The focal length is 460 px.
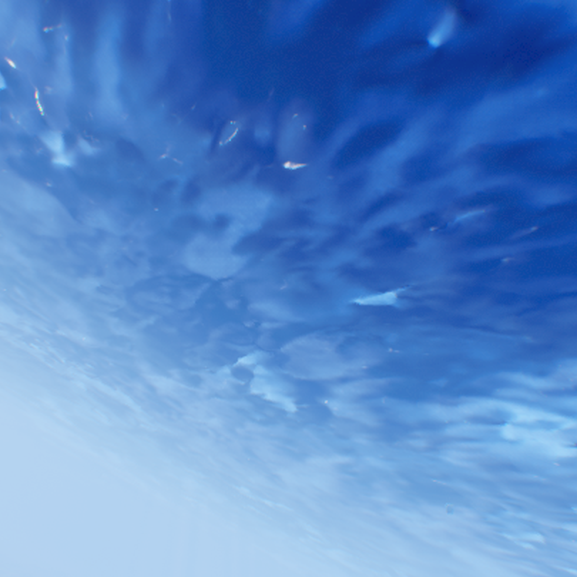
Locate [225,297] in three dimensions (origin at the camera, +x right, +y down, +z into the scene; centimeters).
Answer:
(-185, 25, 1283)

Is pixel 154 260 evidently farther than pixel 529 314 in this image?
Yes

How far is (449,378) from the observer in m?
12.1

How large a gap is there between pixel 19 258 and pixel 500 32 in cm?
1618

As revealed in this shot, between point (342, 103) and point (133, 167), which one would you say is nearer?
point (342, 103)

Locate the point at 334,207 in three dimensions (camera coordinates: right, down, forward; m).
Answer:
(0.80, -1.52, 8.82)

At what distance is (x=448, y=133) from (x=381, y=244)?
265 cm

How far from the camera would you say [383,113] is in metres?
7.04

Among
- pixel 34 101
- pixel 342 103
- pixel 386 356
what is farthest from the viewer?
pixel 386 356

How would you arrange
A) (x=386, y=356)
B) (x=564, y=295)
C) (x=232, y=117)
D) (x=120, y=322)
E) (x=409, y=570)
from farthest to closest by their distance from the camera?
(x=409, y=570), (x=120, y=322), (x=386, y=356), (x=564, y=295), (x=232, y=117)

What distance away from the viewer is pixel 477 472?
16.1 metres

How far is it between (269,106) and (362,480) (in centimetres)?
1889

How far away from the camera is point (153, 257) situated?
12514 mm

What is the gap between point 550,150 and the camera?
6.72 metres

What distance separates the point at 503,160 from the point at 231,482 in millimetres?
33048

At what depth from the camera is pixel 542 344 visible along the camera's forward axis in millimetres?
9887

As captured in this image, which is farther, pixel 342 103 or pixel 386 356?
pixel 386 356

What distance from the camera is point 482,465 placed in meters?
15.5

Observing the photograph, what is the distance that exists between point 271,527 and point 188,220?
4332cm

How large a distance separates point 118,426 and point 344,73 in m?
34.0

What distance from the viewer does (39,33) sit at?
7852 millimetres

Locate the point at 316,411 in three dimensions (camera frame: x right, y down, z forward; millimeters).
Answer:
(946, 4558, 16998)

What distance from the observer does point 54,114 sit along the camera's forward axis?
368 inches
